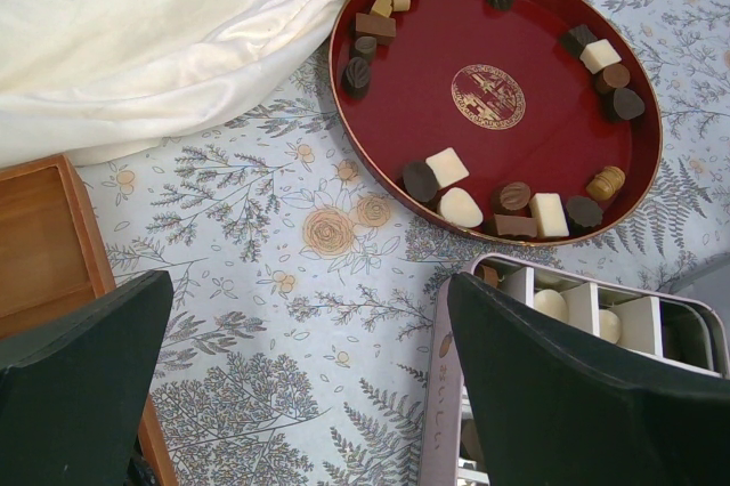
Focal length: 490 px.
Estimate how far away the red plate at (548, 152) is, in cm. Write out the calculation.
Physical span ≈ 29.8 cm
Edge pixels: (335, 23), (652, 181)
Span in the image = √((652 - 335)² + (181 - 23)²) = 354 px
Distance from the camera = focal length · physical span / span in the image = 490 · 29.8 / 354 = 41.2 cm
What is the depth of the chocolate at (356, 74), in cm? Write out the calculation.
Physical span ≈ 3.5 cm
Edge pixels: (356, 57), (356, 98)
Span in the image = 98 - 57 = 41 px
Distance from the camera = focal length · physical span / span in the image = 490 · 3.5 / 41 = 41.8 cm
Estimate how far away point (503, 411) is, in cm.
10.7
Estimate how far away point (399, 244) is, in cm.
37.5
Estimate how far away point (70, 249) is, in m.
0.333
